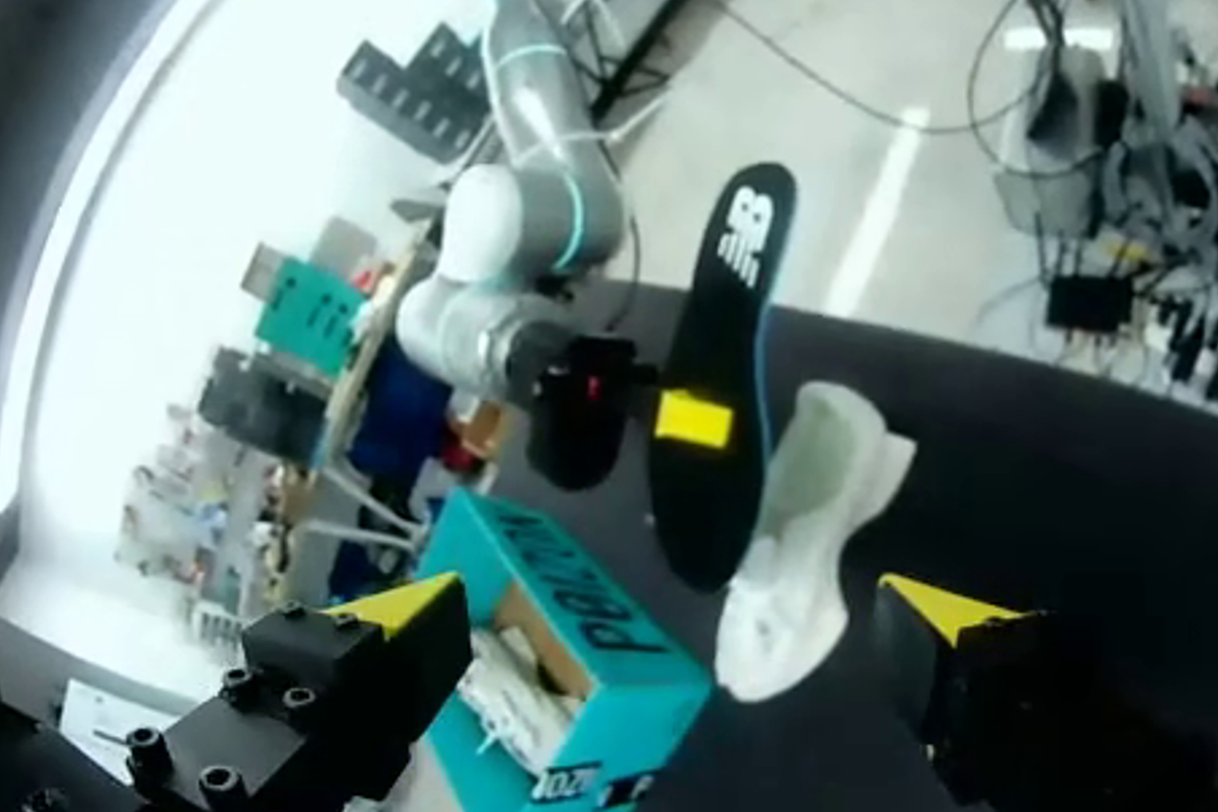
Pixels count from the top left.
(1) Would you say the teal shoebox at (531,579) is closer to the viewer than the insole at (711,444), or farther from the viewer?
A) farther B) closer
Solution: A
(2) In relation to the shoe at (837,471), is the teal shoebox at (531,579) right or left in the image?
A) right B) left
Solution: B
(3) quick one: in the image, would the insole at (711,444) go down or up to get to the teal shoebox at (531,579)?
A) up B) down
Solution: B
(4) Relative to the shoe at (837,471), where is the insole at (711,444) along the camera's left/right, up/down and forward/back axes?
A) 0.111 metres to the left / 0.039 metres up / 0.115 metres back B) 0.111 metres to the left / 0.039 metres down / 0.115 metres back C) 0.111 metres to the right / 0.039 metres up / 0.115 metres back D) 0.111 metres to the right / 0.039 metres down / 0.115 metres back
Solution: A
